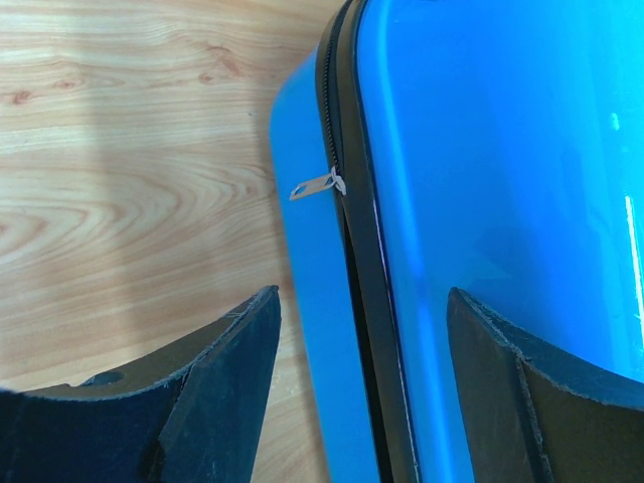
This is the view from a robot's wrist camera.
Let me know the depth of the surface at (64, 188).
Around 245 millimetres.
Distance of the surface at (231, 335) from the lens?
Around 101 millimetres.
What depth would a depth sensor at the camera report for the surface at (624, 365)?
About 117 millimetres.
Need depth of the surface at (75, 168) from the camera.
It's roughly 248 millimetres from the lens.
